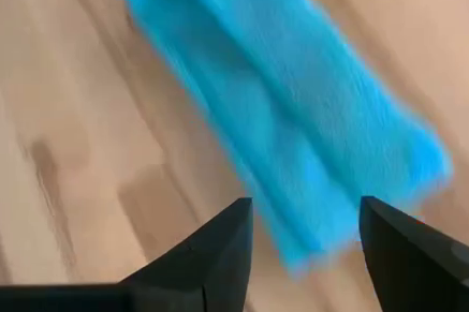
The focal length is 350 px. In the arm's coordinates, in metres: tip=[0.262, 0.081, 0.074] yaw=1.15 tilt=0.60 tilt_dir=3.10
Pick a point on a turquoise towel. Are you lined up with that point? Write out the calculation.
Turquoise towel: at (326, 144)
Going straight down, the gripper lands at: (331, 216)
Offset right in the picture ≈ -0.001 m
Offset up in the picture ≈ 0.039 m
Picture right, in the arm's axes = (cos(yaw), sin(yaw)) = (cos(1.15), sin(1.15)) = (0.408, 0.913)
Picture up, in the arm's axes = (-sin(yaw), cos(yaw)) = (-0.913, 0.408)
Move = offset right × picture right + offset up × picture up = -0.001 × (0.408, 0.913) + 0.039 × (-0.913, 0.408) = (-0.036, 0.015) m
New position = tip + move = (0.262, 0.081) + (-0.036, 0.015) = (0.226, 0.096) m
Length of the move = √((-0.036)² + 0.015²) = 0.039 m
Lined up (within 0.02 m)? 0.039 ≥ 0.02, so no
